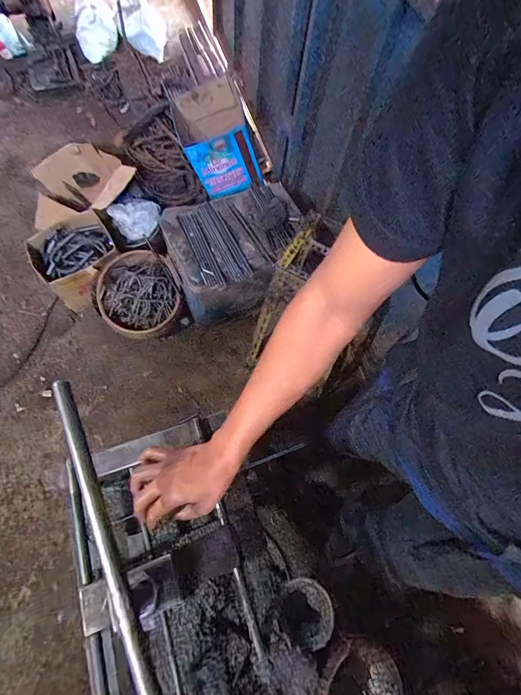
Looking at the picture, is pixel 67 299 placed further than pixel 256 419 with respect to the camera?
Yes

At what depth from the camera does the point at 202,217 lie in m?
1.214

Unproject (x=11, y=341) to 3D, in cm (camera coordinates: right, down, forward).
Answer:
(-102.6, -2.7, 144.4)

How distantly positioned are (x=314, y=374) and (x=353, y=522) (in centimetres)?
93.5

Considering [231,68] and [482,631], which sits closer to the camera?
[482,631]

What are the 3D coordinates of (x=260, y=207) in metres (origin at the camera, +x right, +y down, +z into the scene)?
(-0.001, -0.505, 1.268)

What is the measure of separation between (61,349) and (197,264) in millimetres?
647

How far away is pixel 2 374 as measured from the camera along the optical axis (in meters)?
1.365

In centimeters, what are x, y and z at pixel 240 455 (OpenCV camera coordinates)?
(-2.5, 13.5, 43.6)

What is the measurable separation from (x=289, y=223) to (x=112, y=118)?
5.085 ft

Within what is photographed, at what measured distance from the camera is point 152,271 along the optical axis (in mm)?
1369

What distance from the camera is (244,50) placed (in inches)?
75.19

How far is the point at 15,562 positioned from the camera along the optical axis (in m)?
1.099

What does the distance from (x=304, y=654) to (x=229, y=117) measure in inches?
82.53

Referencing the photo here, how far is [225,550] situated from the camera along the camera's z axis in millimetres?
524

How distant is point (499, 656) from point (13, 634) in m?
1.418

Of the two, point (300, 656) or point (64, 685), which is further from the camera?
point (64, 685)

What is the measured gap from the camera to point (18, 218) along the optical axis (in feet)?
5.640

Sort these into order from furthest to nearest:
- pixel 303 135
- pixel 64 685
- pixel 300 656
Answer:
pixel 303 135, pixel 64 685, pixel 300 656

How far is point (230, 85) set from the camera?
1.729 metres

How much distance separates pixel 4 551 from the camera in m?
1.121

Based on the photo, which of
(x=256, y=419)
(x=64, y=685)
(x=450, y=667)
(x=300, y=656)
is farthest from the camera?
(x=450, y=667)

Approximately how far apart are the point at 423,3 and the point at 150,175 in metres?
1.364
